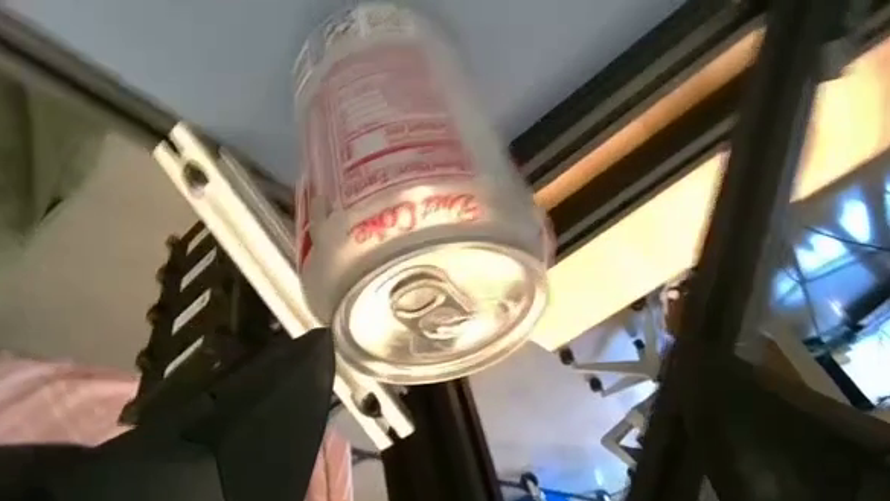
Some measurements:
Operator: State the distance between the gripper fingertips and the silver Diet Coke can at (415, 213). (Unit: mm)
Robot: approx 40 mm
